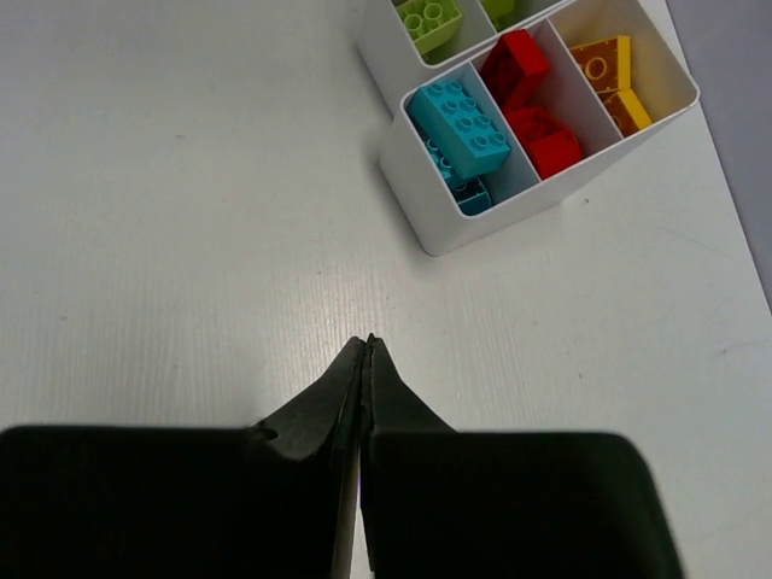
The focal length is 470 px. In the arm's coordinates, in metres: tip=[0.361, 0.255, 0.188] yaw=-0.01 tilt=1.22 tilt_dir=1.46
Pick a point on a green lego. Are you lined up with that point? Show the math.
Green lego: at (432, 21)
Where the gripper would land if lowered vertically: (306, 401)
Gap right in the image ≈ 0.065 m
Gap up in the image ≈ 0.262 m
Image right, in the arm's axes = (cos(yaw), sin(yaw)) = (cos(-0.01), sin(-0.01)) = (1.000, -0.010)
Image up, in the arm's axes = (-sin(yaw), cos(yaw)) = (0.010, 1.000)
Move = gap right × image right + gap up × image up = 0.065 × (1.000, -0.010) + 0.262 × (0.010, 1.000) = (0.068, 0.261) m
Goal = tip + move = (0.361, 0.255) + (0.068, 0.261) = (0.429, 0.516) m
Length of the move = √(0.068² + 0.261²) = 0.270 m
Lined up (within 0.02 m)? 0.270 ≥ 0.02, so no
